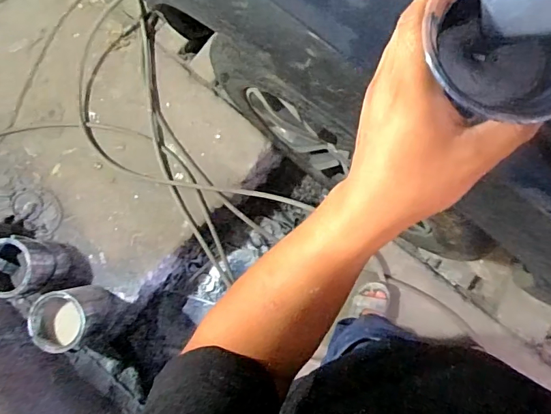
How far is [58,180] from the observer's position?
4.994 ft

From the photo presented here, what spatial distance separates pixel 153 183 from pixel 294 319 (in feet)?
4.101

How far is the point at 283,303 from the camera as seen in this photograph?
0.329m

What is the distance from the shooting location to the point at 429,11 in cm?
22.7

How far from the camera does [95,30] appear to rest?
1579 mm

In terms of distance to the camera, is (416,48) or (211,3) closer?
(416,48)

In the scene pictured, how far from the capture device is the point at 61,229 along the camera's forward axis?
1.571 metres

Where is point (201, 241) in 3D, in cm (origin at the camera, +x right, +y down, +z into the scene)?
(-25.2, 11.7, 151.3)

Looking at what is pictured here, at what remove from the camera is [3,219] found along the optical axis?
1527 millimetres

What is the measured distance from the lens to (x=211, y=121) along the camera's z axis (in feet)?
4.817

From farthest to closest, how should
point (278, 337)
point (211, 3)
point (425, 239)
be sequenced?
point (425, 239)
point (211, 3)
point (278, 337)

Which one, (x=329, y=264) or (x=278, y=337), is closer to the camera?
(x=329, y=264)

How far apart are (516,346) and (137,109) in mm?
1419

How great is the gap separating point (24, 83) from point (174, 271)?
2.870 ft

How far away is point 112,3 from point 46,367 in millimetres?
1221

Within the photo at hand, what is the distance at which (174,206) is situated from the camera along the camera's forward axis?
1.501 m

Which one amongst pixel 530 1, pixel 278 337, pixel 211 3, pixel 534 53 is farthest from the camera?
pixel 211 3

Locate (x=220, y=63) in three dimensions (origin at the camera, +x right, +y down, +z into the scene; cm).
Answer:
(-11.5, -29.9, 93.1)

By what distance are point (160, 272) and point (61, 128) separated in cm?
61.8

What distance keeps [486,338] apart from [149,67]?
1.405 meters

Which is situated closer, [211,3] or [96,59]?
[211,3]

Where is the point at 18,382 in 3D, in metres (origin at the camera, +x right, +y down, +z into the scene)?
(-0.711, 0.485, 1.230)

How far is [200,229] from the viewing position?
1.504m
